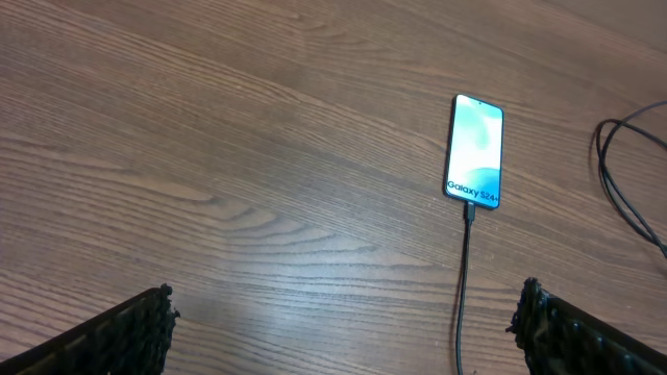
Input: How far away from the fingertips is the phone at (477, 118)? A rough figure will do.
Output: about 0.44m
